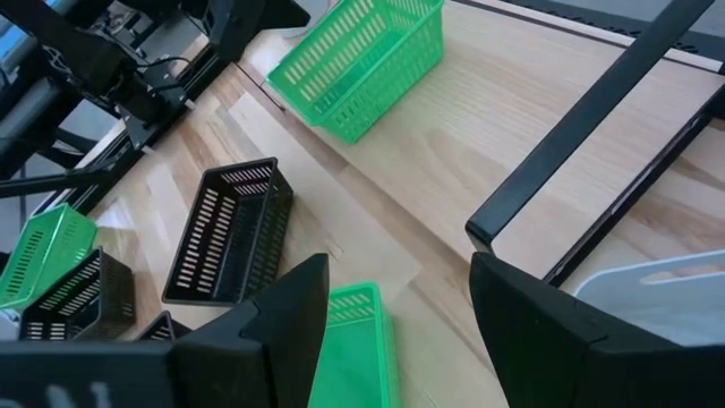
I'd like the distance from the camera to the surface at (394, 98). -> ~13.7 inches
Give me the direct distance from the surface at (706, 280) to the surface at (394, 98). -> ~10.3 inches
Which of the surface at (658, 236) and the surface at (401, 358) is at the greater distance from the camera? -> The surface at (401, 358)
Is the surface at (186, 113) nearer than 40 inches to the camera or not? Yes or no? -> Yes
Between the surface at (258, 117) and the surface at (192, 385), which is further from where the shot was taken? -> The surface at (258, 117)
need distance the surface at (192, 385) to the surface at (401, 358) -> ~11.0 inches
